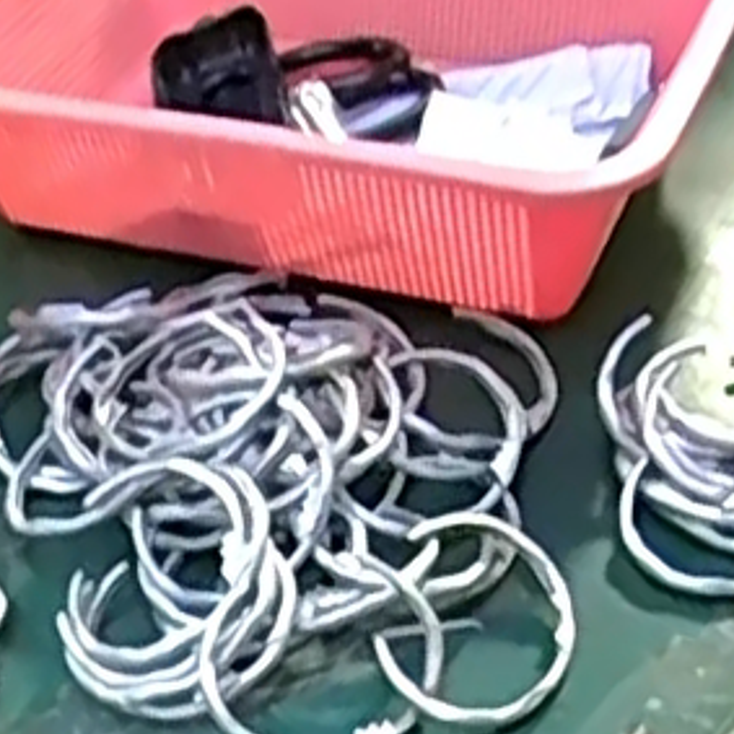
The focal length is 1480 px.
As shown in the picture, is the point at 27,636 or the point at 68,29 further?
the point at 68,29

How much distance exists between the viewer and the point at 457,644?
0.43 metres

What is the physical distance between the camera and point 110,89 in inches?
26.43

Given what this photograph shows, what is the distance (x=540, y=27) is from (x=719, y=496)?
27.1 centimetres

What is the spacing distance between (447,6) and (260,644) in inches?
13.55

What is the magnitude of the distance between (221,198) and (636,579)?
0.21 meters

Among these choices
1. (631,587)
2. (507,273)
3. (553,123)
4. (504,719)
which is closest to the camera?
(504,719)

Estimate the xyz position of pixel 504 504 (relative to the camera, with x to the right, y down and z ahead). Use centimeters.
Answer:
(4.3, 4.3, 45.8)

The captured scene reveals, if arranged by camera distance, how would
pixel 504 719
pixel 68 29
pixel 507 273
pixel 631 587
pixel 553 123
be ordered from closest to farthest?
pixel 504 719 < pixel 631 587 < pixel 507 273 < pixel 553 123 < pixel 68 29

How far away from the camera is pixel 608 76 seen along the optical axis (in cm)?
60.5

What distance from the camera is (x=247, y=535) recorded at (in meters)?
0.42

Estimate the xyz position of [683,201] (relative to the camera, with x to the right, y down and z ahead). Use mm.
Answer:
(121, -63, 584)

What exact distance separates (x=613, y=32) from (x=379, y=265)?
0.544 feet

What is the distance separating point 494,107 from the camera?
0.60 meters

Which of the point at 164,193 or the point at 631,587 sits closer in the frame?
the point at 631,587

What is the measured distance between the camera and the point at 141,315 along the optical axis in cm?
50.2

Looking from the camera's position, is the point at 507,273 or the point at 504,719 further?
the point at 507,273

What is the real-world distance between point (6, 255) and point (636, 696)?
323mm

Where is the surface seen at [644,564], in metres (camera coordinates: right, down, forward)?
(0.083, 0.059, 0.442)

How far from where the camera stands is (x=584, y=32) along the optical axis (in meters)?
0.64

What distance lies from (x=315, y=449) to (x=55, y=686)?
104 millimetres

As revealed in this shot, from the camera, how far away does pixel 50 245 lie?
1.963ft

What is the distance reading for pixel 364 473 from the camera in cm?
45.2
